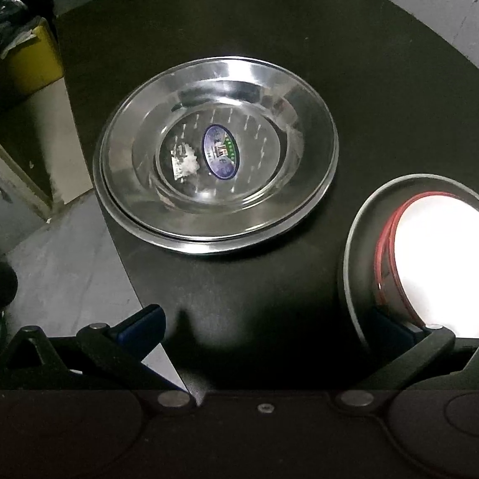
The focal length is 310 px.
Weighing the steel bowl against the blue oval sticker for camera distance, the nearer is the steel bowl.
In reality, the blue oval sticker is 0.024 metres wide.
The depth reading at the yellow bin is 1.057 metres.
